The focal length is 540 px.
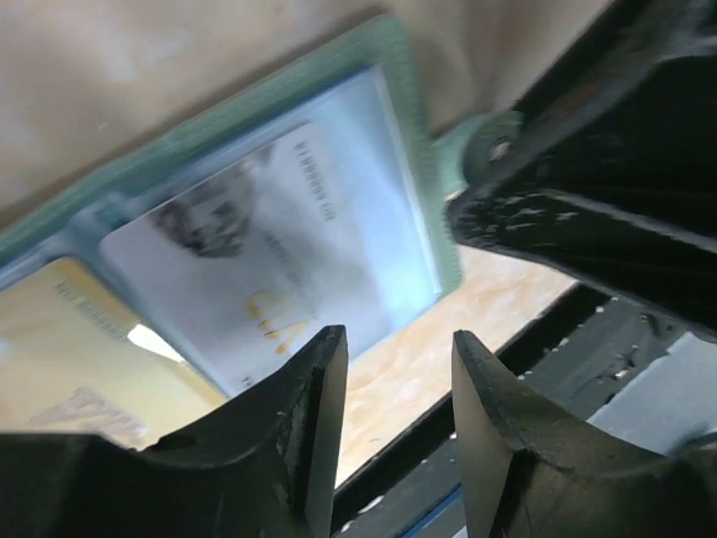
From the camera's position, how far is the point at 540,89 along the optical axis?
0.465 ft

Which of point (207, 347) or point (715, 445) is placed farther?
point (715, 445)

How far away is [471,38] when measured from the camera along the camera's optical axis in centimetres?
14.1

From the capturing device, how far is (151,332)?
14.4 cm

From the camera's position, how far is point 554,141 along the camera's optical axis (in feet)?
0.340

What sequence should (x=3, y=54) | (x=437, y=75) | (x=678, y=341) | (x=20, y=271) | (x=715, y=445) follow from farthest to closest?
(x=715, y=445) > (x=678, y=341) > (x=437, y=75) > (x=20, y=271) > (x=3, y=54)

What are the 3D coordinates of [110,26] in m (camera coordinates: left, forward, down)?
(0.046, 0.104, -0.045)

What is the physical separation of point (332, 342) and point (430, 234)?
0.059 metres

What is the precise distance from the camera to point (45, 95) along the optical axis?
0.106m

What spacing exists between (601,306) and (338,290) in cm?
17.7

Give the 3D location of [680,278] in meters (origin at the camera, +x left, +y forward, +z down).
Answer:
(-0.069, 0.111, 0.002)

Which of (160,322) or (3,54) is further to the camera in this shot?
(160,322)

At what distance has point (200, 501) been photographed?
48 millimetres

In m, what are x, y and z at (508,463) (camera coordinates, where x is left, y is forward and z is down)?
(-0.020, 0.069, 0.026)

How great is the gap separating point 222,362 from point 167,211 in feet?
0.174

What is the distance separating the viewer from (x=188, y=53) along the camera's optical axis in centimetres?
11.3

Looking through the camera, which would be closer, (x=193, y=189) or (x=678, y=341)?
(x=193, y=189)

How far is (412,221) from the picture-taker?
16.1cm

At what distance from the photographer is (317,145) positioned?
5.13 inches

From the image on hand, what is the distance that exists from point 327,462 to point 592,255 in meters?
0.077

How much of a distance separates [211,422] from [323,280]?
76 mm

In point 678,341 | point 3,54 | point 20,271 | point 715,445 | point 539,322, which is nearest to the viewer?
point 3,54

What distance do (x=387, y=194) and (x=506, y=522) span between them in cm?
9.7
